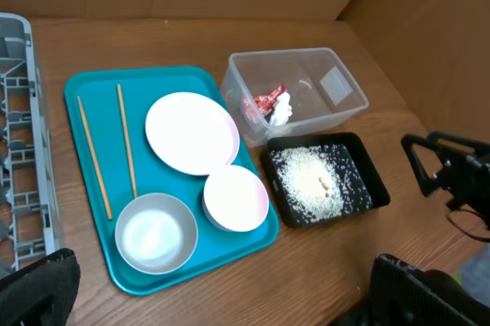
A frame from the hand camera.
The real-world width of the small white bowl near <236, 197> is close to 11.5 centimetres.
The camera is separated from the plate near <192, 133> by 59.8 centimetres.
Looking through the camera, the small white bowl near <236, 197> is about 55.1 centimetres away.
